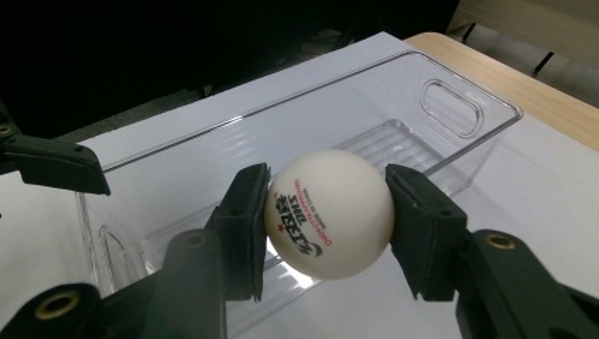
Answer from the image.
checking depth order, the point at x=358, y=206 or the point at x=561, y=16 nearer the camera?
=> point at x=358, y=206
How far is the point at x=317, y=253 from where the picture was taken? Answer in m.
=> 0.081
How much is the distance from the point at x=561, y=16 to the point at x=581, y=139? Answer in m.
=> 1.198
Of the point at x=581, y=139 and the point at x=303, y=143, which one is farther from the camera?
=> point at x=581, y=139
